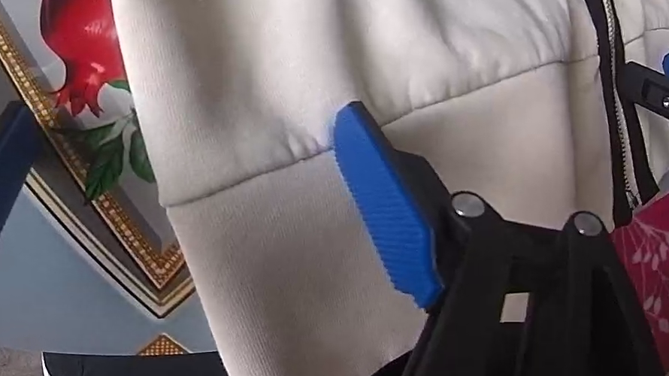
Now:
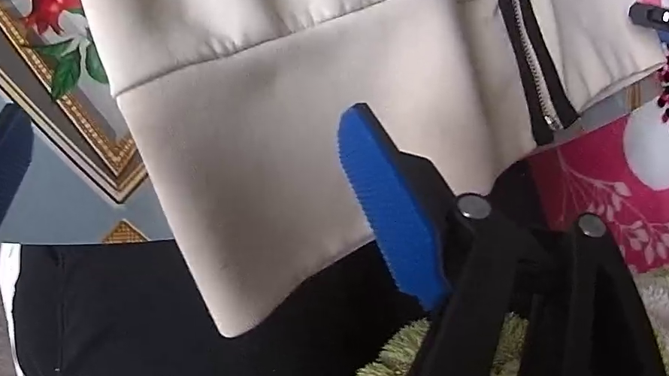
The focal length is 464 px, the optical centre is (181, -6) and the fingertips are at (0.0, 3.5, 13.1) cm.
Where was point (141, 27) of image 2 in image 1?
[202, 120]
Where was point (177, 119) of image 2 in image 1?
[238, 236]
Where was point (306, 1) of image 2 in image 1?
[405, 81]
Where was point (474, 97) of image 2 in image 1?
[572, 188]
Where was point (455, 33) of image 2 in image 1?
[564, 120]
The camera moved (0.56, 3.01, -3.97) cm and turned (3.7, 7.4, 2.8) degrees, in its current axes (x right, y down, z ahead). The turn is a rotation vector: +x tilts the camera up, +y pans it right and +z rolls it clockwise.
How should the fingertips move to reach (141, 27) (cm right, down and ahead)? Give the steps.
In image 1: (202, 120)
Lens distortion: small
With the camera's turn undone = (202, 120) rotated by (-3.7, -7.4, -2.8) degrees = (149, 153)
Parallax in y = 153 − 27 = 126 px
Pixels from centre = 153 − (-6) = 159 px
Depth = (focal length × move down − pixels from centre × move ahead) / parallax = (464 × 3.01 − 159 × (-3.97)) / 126 = (1396.64 − (-631.23)) / 126 = 2027.87 / 126 = 16.1 cm
Right of the camera = (x − centre x) × depth / focal length = (141 − 181) × 16.1 / 464 = -1.4 cm
Down from the camera = (y − centre y) × depth / focal length = (27 − (-6)) × 16.1 / 464 = 1.1 cm
From the fingertips = (right, down, depth) − fingertips = (-1.4, 1.1, 16.1) − (0.0, 3.5, 13.1) = (-1.4, -2.4, 3.0) cm
Would the fingertips close on that exact spot? no
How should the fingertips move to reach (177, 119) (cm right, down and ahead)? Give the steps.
In image 1: (238, 236)
Lens distortion: too large to triangulate
Depth ≈ 14.4 cm
Right of the camera = (x − centre x) × depth / focal length = (177 − 181) × 14.4 / 464 = -0.1 cm
Down from the camera = (y − centre y) × depth / focal length = (119 − (-6)) × 14.4 / 464 = 3.9 cm
From the fingertips = (right, down, depth) − fingertips = (-0.1, 3.9, 14.4) − (0.0, 3.5, 13.1) = (-0.1, 0.4, 1.3) cm
Would the fingertips close on that exact spot? maybe
